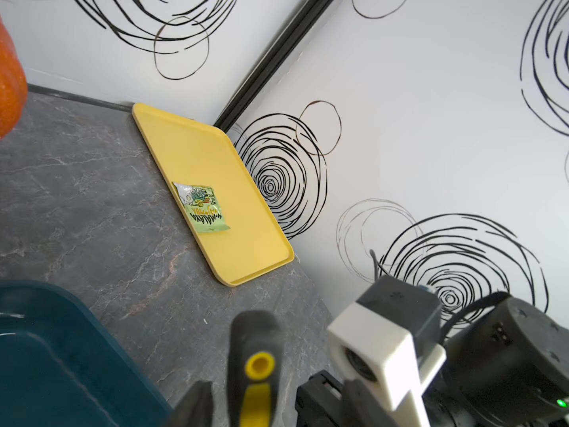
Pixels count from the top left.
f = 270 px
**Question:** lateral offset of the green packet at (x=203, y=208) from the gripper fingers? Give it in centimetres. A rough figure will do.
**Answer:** left: 14 cm

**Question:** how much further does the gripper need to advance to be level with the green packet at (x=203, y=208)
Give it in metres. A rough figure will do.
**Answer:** 0.41 m

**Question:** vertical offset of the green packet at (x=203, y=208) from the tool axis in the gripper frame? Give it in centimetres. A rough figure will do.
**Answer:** down: 9 cm

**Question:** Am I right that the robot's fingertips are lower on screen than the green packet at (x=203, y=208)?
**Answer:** yes

